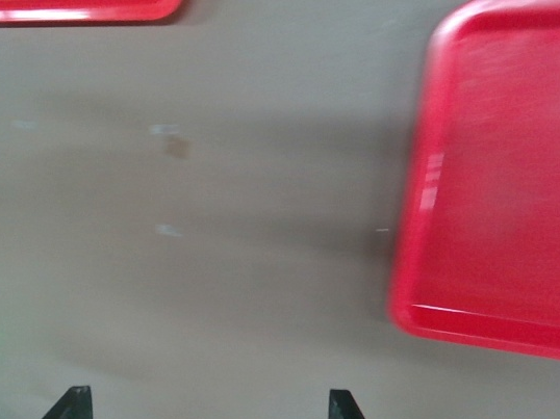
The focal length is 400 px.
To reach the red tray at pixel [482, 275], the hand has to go right.
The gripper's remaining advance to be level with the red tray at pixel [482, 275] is 26.9 cm.
